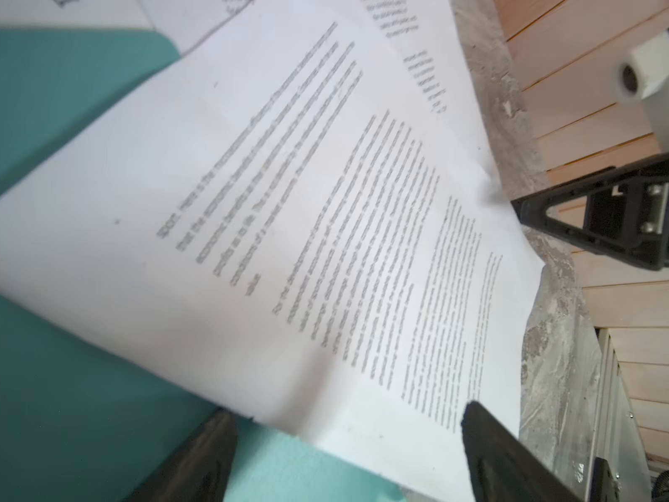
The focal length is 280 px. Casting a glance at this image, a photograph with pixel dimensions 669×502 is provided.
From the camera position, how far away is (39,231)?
0.078 metres

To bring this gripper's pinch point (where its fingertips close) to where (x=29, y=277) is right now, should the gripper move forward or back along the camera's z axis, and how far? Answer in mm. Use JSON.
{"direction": "back", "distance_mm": 17}

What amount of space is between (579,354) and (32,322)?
500mm

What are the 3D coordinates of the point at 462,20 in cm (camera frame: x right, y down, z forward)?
(12.7, -21.2, 27.6)

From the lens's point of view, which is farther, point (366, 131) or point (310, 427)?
point (366, 131)

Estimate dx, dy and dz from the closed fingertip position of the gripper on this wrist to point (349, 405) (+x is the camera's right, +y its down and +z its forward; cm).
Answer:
(0.3, 1.3, 3.4)

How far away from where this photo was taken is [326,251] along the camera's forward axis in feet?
0.437

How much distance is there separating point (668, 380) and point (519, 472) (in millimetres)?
648

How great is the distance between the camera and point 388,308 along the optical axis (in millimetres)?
152

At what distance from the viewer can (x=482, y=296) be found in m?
0.215

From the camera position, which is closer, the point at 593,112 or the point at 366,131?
the point at 366,131

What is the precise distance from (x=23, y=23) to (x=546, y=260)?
1.395ft

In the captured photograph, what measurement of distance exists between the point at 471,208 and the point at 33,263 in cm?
24.3

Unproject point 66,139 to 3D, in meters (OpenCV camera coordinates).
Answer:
(-0.075, -0.030, 0.084)

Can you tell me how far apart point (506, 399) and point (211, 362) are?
0.232 m

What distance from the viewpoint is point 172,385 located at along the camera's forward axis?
89mm

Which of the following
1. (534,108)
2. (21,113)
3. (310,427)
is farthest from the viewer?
(534,108)

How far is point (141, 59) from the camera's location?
9.9 centimetres

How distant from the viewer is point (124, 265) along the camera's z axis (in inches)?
3.42

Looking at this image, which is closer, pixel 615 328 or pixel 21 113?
pixel 21 113

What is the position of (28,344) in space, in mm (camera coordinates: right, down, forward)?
(-76, 22, 73)

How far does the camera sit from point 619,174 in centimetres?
17.5

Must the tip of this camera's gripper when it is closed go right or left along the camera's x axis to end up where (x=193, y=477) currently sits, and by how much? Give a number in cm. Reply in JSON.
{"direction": "left", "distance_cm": 3.8}

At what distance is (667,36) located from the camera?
0.542 feet

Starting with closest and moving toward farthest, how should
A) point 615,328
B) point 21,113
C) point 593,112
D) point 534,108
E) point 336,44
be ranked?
point 21,113, point 336,44, point 593,112, point 534,108, point 615,328

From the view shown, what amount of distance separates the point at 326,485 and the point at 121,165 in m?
0.133

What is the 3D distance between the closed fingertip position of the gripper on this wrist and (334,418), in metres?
0.033
